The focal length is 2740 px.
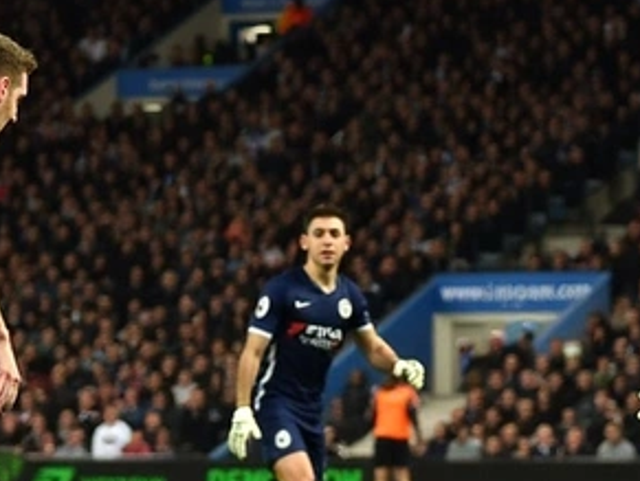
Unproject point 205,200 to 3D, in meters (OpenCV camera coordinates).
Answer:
(-1.86, -0.64, 44.53)

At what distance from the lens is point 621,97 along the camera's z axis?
44.3 m

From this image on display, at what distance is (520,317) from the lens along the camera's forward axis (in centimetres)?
4128

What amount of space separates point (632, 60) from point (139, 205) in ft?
27.6

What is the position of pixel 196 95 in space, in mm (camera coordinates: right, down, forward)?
(-2226, -2623, 49566)

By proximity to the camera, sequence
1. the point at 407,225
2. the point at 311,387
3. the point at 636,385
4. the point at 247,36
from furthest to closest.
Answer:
the point at 247,36 > the point at 407,225 > the point at 636,385 > the point at 311,387

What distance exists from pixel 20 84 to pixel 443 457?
83.7 ft

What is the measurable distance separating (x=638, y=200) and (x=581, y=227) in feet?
3.77

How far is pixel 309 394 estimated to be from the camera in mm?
17237

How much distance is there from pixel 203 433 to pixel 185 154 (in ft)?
29.0

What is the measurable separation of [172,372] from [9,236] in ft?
20.8

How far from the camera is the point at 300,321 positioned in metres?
17.1

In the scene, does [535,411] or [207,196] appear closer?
[535,411]

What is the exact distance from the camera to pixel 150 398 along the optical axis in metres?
39.6

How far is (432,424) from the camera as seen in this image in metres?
40.9

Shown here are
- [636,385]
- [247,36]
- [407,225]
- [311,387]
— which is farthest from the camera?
[247,36]

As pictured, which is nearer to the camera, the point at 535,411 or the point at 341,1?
the point at 535,411

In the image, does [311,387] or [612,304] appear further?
[612,304]

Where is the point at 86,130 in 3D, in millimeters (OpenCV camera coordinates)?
(-4088, -1928, 48099)

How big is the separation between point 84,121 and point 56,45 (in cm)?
308

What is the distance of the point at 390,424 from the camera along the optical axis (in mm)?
32838

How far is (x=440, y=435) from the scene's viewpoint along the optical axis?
37.8 meters

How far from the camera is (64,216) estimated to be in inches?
1784
